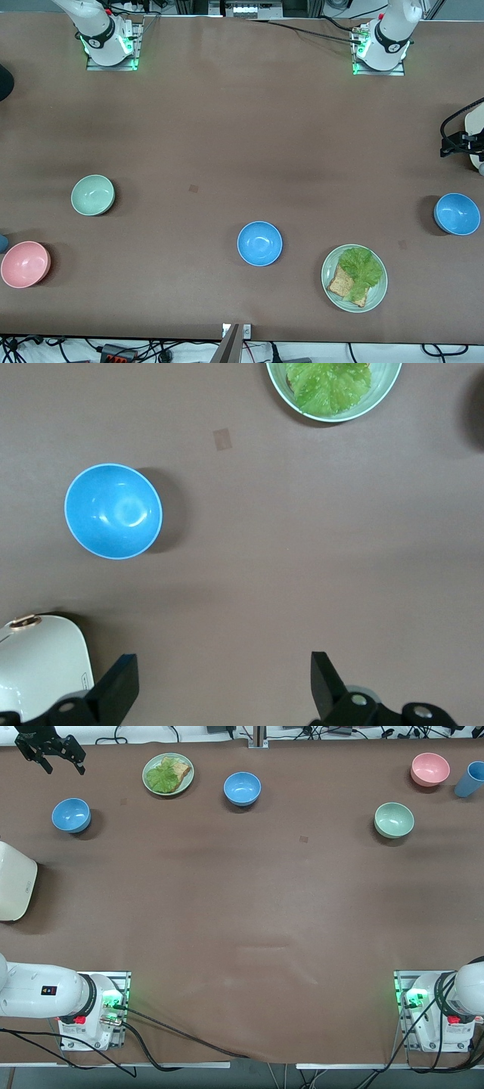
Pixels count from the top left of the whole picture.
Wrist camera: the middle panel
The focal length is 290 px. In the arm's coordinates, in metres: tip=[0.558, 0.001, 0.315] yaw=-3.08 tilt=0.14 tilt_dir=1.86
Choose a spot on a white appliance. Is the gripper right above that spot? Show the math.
White appliance: pixel (43, 664)
Spot straight below the gripper: (231, 542)
Offset right in the picture ≈ -0.254 m
Offset up in the picture ≈ -0.134 m
Picture right, in the arm's axes = (cos(yaw), sin(yaw)) = (cos(-3.08), sin(-3.08)) = (-0.998, -0.062)
Picture up, in the arm's axes = (-sin(yaw), cos(yaw)) = (0.062, -0.998)
Move = offset right * picture right + offset up * picture up = -0.254 * (-0.998, -0.062) + (-0.134) * (0.062, -0.998) = (0.245, 0.149) m
Goal = tip + move = (0.558, 0.001) + (0.245, 0.149) = (0.803, 0.150) m
Distance to move = sqrt(0.245^2 + 0.149^2) = 0.287 m
Lined up (within 0.02 m)? 0.287 >= 0.02, so no
